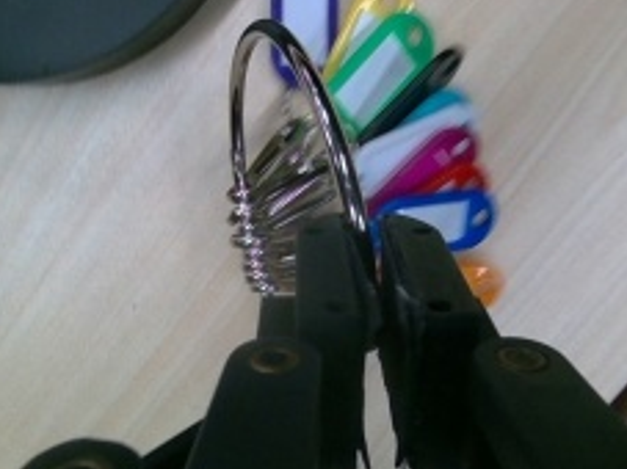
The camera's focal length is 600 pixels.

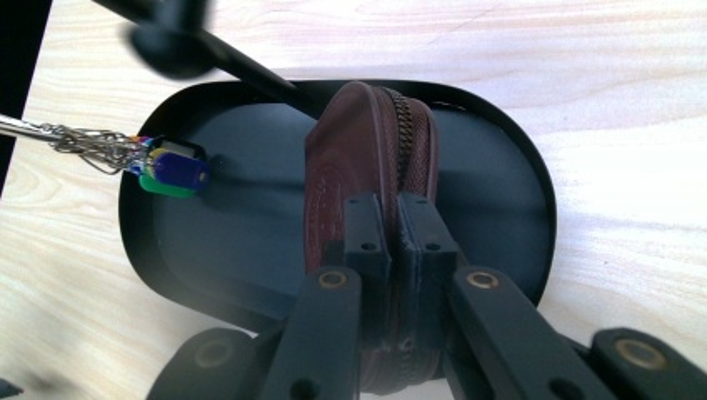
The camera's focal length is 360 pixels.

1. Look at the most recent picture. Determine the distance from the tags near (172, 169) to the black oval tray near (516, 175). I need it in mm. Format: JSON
{"estimate_mm": 211}
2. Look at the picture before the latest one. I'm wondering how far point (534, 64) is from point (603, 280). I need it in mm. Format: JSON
{"estimate_mm": 81}
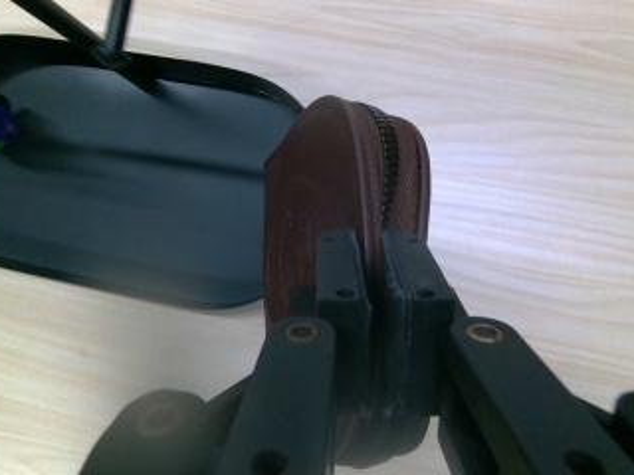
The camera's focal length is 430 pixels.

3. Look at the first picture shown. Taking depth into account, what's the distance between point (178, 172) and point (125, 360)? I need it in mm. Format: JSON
{"estimate_mm": 70}
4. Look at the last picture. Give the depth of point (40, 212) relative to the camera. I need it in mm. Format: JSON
{"estimate_mm": 308}
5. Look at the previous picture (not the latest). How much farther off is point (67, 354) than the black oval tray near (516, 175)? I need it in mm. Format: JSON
{"estimate_mm": 137}
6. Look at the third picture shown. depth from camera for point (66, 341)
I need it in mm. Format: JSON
{"estimate_mm": 300}
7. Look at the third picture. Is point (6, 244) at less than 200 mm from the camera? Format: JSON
{"estimate": false}
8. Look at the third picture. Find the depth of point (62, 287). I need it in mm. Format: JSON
{"estimate_mm": 303}
